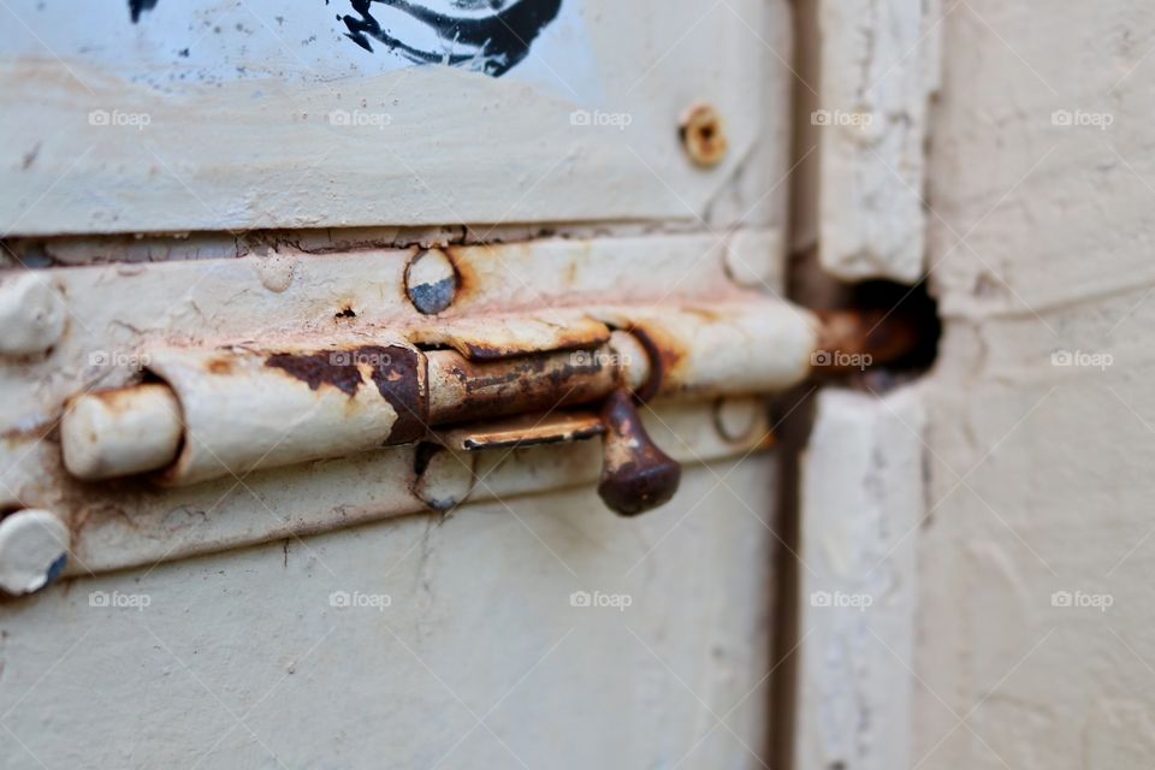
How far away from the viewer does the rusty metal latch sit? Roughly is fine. about 10 inches
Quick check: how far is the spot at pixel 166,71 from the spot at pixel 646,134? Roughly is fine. about 4 inches
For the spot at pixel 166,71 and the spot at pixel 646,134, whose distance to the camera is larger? the spot at pixel 646,134
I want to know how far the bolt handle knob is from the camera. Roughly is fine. about 11 inches
